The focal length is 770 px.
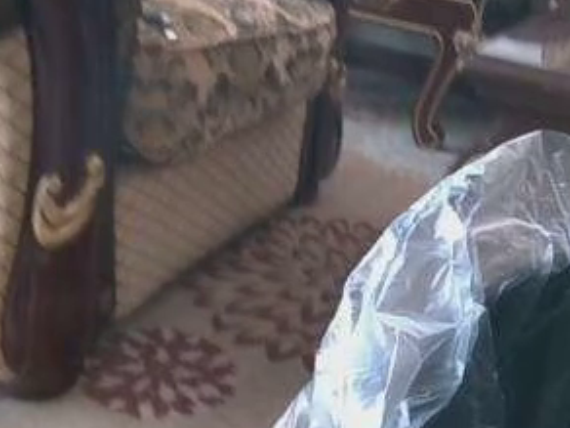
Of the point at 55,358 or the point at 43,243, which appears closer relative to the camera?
the point at 43,243

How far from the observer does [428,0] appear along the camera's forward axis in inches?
79.38

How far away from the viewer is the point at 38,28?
2.641 ft

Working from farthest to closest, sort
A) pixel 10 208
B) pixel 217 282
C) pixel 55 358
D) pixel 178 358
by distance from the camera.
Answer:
pixel 217 282 → pixel 178 358 → pixel 55 358 → pixel 10 208

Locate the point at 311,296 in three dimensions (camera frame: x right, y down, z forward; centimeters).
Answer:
(4.6, 14.3, 132.0)

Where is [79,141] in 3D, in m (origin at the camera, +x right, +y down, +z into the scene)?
(-0.228, -0.078, 0.889)

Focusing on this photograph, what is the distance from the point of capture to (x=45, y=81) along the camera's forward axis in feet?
2.74

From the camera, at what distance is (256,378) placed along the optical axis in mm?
1083

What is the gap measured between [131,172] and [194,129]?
9.9 cm

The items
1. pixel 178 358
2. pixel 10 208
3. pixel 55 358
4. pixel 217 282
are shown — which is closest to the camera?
pixel 10 208

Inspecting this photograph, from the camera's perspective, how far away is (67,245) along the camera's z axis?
907 millimetres

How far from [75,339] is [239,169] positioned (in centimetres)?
44.9

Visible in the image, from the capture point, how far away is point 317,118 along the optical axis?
157.1 cm

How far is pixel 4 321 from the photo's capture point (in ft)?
2.90

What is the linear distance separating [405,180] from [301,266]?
58.5cm

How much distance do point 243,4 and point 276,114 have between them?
0.18 meters

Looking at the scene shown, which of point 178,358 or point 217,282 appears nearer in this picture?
point 178,358

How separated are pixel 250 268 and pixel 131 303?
0.31 metres

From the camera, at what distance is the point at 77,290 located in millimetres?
952

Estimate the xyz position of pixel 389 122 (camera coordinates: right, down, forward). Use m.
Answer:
(0.316, -0.271, 2.352)

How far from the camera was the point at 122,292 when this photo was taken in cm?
107.6

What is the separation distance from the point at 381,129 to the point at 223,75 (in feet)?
4.21
